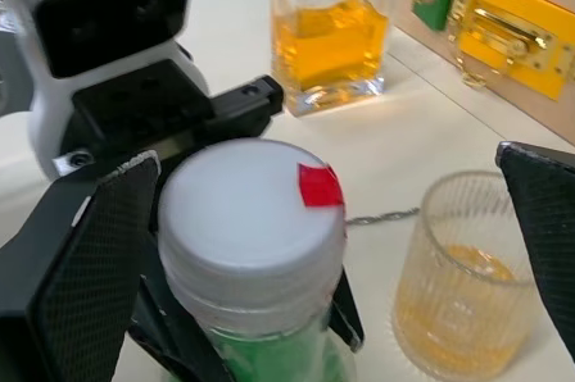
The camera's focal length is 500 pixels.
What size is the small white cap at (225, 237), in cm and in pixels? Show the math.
Actual size ~ 3.8 cm
Edges: (159, 237), (344, 237)
Apparent size = 344 - 159 = 185 px
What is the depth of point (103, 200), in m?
0.074
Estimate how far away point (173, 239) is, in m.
0.100
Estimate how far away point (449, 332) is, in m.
0.240
